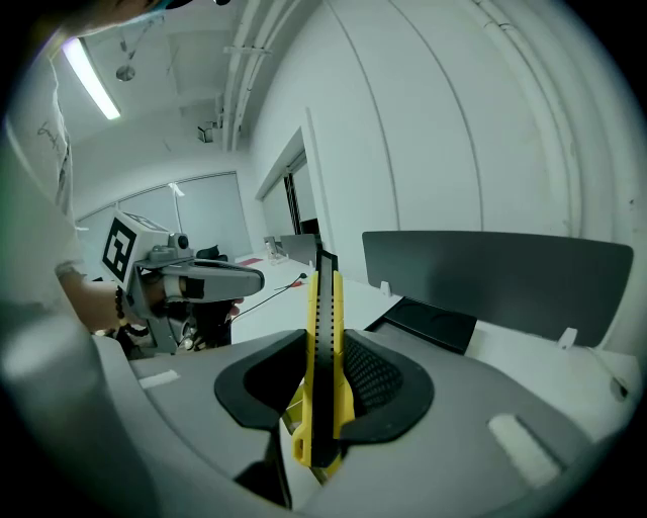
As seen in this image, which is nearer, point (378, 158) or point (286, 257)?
point (378, 158)

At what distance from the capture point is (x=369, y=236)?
0.566 meters

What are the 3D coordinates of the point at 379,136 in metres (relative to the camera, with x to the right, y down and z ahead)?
(0.224, -0.487, 0.509)

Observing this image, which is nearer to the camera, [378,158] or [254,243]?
[378,158]

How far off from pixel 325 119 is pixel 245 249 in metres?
2.614

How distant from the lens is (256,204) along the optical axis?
2.729 metres

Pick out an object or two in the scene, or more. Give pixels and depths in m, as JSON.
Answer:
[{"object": "knife", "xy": [325, 344], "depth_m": 0.108}]

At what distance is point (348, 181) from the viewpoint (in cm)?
73.5

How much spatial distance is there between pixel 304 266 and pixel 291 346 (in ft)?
3.644

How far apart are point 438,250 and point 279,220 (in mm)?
2154

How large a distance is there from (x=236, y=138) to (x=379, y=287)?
3080 mm

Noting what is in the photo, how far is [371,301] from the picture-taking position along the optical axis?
0.551m

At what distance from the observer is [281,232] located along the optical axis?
2252mm

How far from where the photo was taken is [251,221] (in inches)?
107.12

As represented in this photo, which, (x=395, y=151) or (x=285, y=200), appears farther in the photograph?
(x=285, y=200)

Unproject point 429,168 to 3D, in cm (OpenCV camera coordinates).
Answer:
(34.9, -29.1, 41.1)

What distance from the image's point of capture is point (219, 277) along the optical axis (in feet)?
0.438

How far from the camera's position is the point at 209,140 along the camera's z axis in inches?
81.09
